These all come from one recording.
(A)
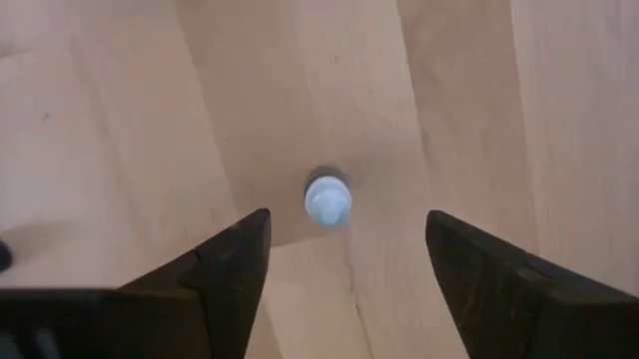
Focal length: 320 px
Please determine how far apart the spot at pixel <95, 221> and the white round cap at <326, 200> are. about 11.7 cm
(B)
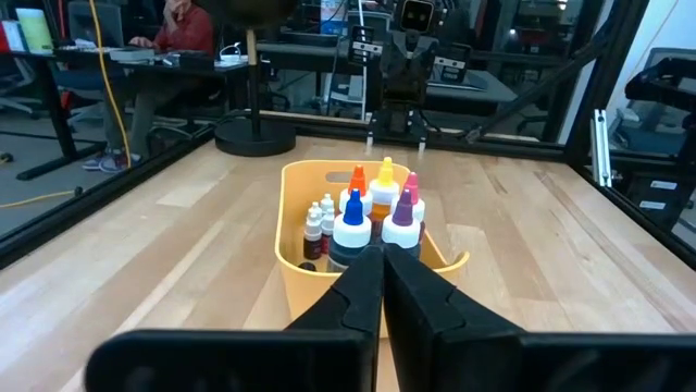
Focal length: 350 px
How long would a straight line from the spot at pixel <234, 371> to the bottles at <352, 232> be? about 21.9 cm
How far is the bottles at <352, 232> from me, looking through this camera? about 25.3 cm
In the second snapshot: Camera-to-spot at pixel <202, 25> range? about 209.9 cm
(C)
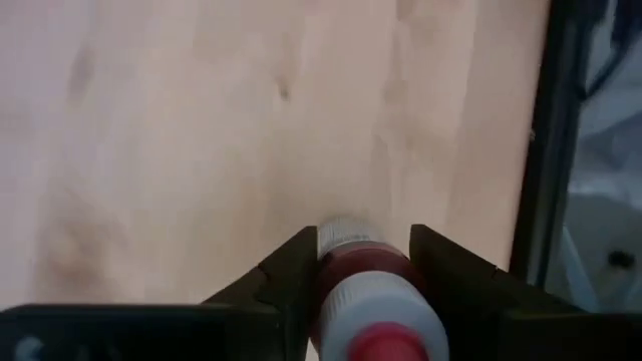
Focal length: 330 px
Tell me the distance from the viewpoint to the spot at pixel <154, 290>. about 14.9 cm
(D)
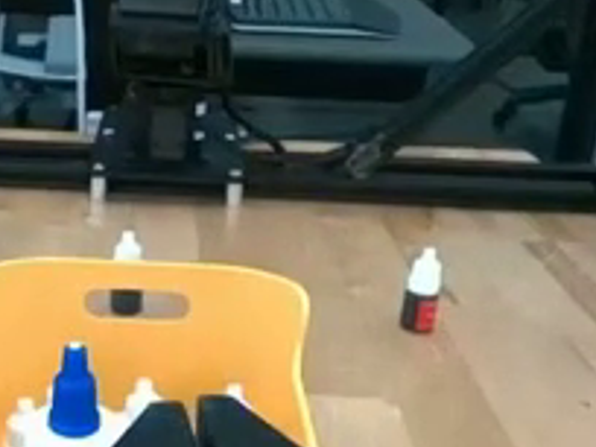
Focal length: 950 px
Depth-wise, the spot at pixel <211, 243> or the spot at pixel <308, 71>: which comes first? the spot at pixel <211, 243>
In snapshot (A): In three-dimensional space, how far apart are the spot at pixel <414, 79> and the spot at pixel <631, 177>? about 11.4 cm
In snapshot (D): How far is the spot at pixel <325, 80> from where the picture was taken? about 110.0 cm
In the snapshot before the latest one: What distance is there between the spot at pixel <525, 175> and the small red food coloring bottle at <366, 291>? about 18.4 cm
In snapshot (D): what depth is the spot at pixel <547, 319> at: about 60.5 cm
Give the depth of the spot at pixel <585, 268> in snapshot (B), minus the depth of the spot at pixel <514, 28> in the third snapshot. 19.1 cm
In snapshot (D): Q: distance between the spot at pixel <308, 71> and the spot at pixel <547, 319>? about 55.8 cm
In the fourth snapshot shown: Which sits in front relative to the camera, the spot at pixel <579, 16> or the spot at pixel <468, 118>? the spot at pixel <579, 16>
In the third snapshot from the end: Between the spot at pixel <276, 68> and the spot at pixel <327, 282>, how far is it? about 96.9 cm
